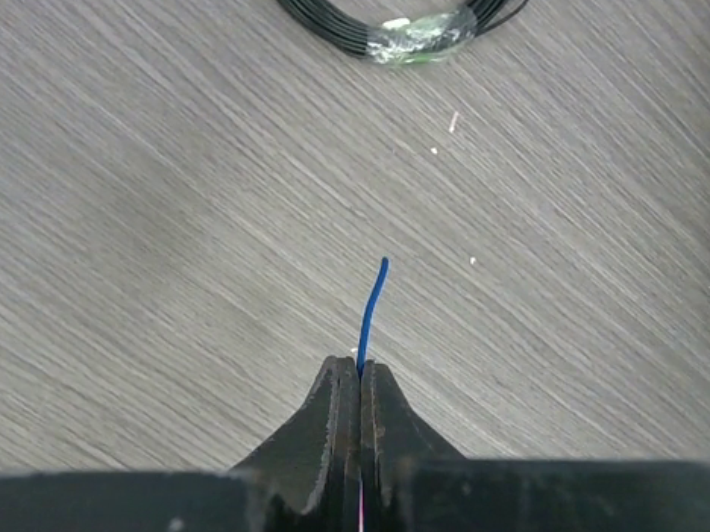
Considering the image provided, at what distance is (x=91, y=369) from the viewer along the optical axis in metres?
0.242

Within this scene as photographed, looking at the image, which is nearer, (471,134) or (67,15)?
(67,15)

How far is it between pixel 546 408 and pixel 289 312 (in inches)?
5.50

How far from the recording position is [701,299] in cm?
32.3

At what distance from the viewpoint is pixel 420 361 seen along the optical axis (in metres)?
0.279

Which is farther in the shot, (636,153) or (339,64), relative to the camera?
(636,153)

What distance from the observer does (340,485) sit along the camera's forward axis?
0.247ft

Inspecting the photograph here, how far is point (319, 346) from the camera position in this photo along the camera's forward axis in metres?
0.267

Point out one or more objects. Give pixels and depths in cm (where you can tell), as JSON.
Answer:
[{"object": "black coil", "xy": [317, 21], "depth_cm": 26.6}, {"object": "blue cable", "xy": [370, 302]}]

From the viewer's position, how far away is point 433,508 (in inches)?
1.27

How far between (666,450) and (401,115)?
0.749 feet

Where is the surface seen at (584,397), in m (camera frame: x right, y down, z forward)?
(0.119, 0.068, 0.301)

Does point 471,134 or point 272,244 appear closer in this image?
point 272,244

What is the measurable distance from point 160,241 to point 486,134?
6.33 inches

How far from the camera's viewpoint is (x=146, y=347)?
0.814ft

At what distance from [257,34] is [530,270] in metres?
0.169

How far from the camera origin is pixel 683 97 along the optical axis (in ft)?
1.069

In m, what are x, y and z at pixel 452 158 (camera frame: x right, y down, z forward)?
(0.047, -0.051, 0.289)
